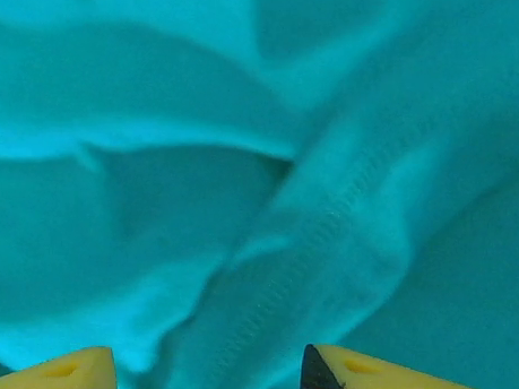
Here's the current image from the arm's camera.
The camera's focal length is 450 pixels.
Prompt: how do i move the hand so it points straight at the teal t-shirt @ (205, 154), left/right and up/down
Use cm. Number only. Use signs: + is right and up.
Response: [-0.1, 2.8]

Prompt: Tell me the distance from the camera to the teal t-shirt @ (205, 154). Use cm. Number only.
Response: 12.8

